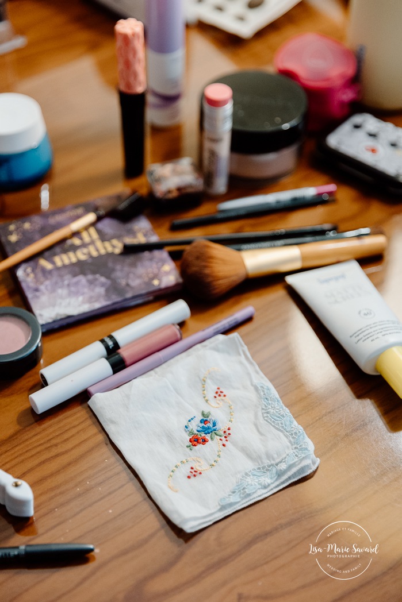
Determine the length of the lavender makeup pencil seen at column 170, row 352. Answer in inches.
4.5
I'm curious how long the makeup brush seen at column 255, row 263 is. Answer in inches.
5.3
I need the length of the loose powder jar seen at column 265, row 124. Answer in inches.
3.1
Estimate the actual length of the white tube with pink cap seen at column 217, row 137. Answer in inches.
3.0
I need the width of the white tube with pink cap seen at column 217, row 137. Answer in inches.
0.8
